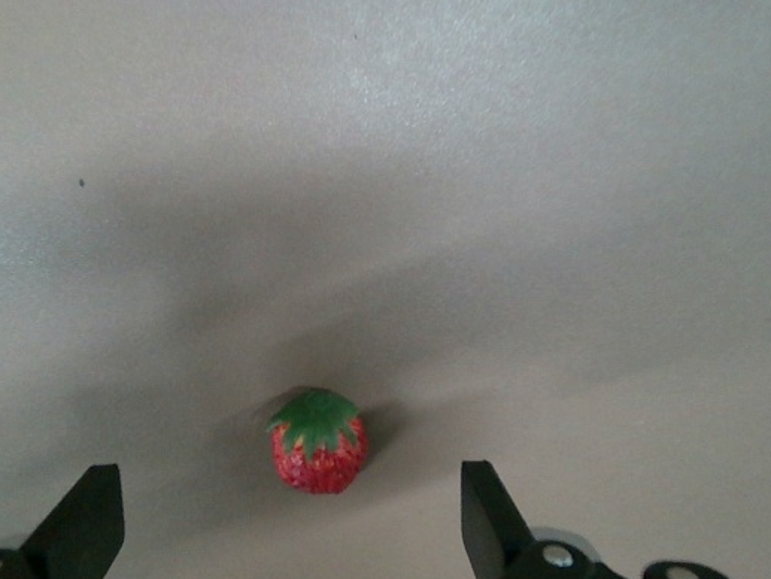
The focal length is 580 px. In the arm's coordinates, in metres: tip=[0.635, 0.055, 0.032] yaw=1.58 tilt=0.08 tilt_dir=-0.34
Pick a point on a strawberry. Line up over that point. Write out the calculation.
Strawberry: pixel (318, 437)
Where the gripper would land: (297, 435)
Gap right in the image ≈ 0.007 m
Gap up in the image ≈ 0.000 m
Image right, in the arm's axes = (cos(yaw), sin(yaw)) = (cos(1.58), sin(1.58)) = (-0.009, 1.000)
Image up, in the arm's axes = (-sin(yaw), cos(yaw)) = (-1.000, -0.009)
Move = gap right * image right + gap up * image up = 0.007 * (-0.009, 1.000) + 0.000 * (-1.000, -0.009) = (0.000, 0.007) m
Target = tip + move = (0.635, 0.055) + (0.000, 0.007) = (0.635, 0.062) m
Length of the move = sqrt(0.000^2 + 0.007^2) = 0.007 m
Lined up before moving (within 0.02 m)? 0.007 < 0.02, so yes
